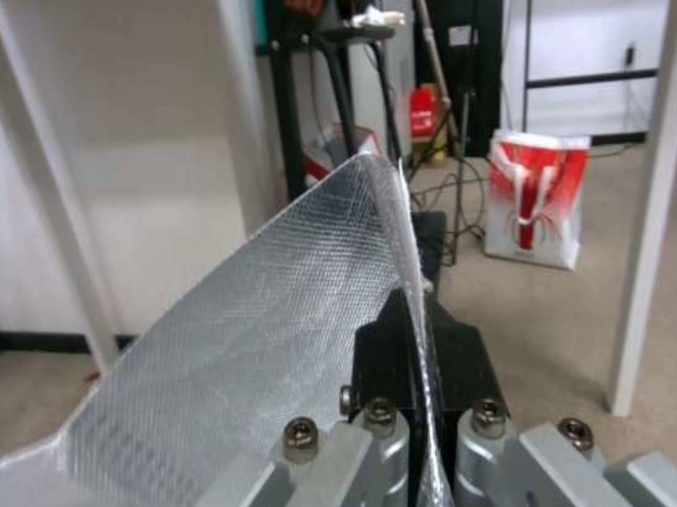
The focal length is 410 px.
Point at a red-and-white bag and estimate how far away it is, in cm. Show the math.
Position in the image: (534, 210)
Edge pixels: (489, 194), (581, 203)
Span in pixels = sqrt((581 - 489)**2 + (203 - 194)**2) = 92 px
True span ~ 28.5 cm
Depth = focal length * true span / span in pixels = 410 * 28.5 / 92 = 127.0 cm
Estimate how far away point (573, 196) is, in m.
1.25
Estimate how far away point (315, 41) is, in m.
0.91
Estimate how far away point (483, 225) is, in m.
1.66
